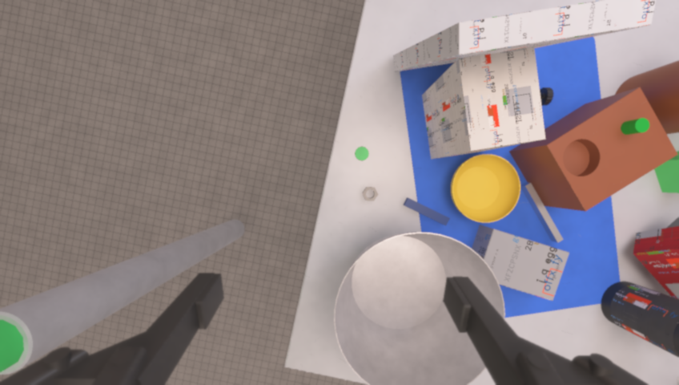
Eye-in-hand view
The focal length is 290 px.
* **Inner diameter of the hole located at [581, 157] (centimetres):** 4.4cm
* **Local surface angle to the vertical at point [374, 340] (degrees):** 14 degrees
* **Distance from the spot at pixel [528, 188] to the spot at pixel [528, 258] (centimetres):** 9.7cm
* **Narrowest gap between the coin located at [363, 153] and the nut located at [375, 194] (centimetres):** 3.7cm
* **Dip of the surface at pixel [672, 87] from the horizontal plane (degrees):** 90 degrees
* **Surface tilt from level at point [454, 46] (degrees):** 90 degrees
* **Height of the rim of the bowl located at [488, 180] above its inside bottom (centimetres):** 2.3cm
